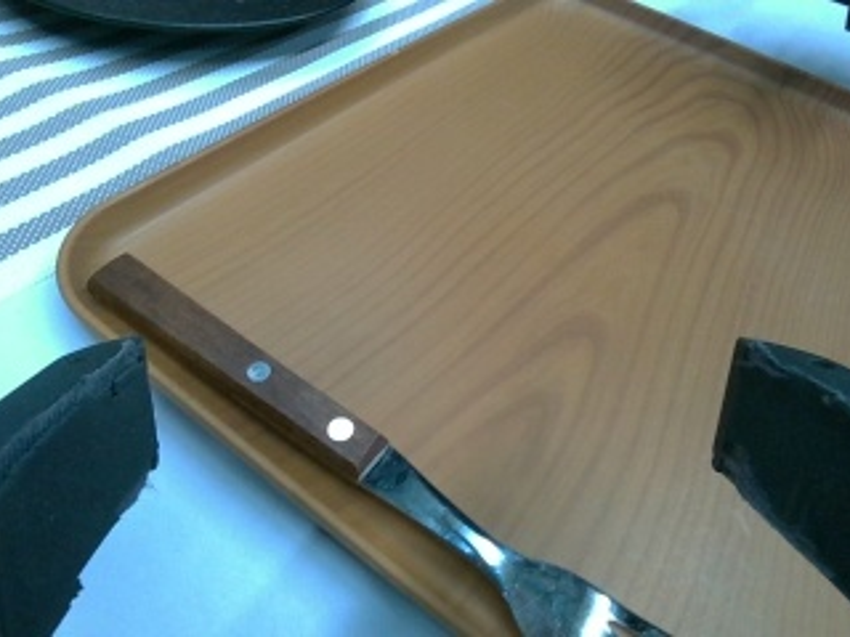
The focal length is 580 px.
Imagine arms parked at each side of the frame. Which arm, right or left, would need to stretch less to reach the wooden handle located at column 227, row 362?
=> Left.
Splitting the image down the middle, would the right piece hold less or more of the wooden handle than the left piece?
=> Less.
